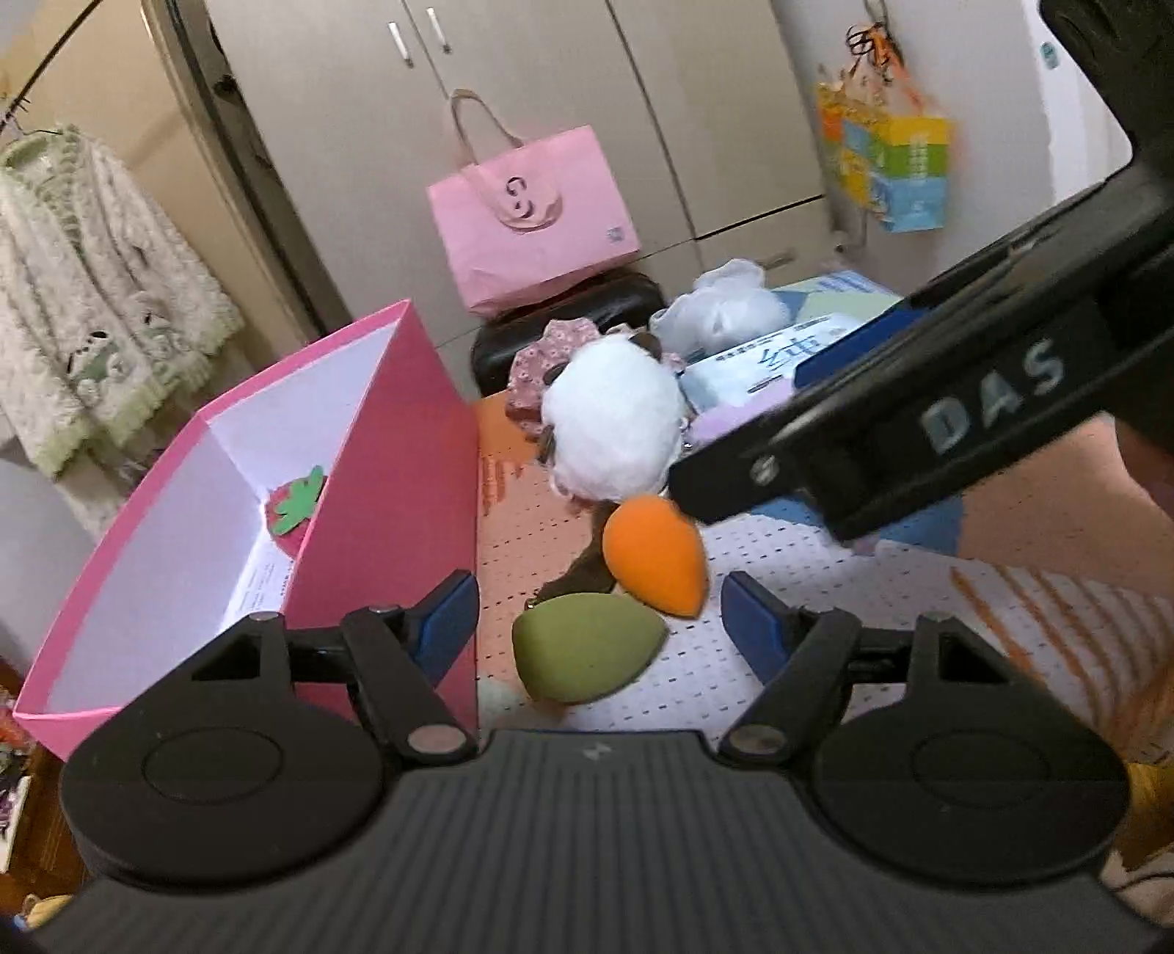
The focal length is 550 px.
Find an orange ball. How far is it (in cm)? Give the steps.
Position in the image: (654, 551)
Edges: (613, 512), (704, 600)
Size in the image = sqrt((704 - 613)^2 + (600 - 512)^2) = 127 px
Actual size ≈ 5.1 cm
Distance from the camera = focal length * actual size / size in the image = 550 * 5.1 / 127 = 22.1 cm
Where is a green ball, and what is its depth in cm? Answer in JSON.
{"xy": [580, 647], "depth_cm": 18.5}
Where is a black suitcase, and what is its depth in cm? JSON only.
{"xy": [621, 296], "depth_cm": 89.8}
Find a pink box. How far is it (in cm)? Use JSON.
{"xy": [368, 405], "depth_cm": 21.9}
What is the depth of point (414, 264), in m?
0.980
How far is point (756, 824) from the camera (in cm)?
4.3
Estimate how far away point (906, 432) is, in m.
0.075
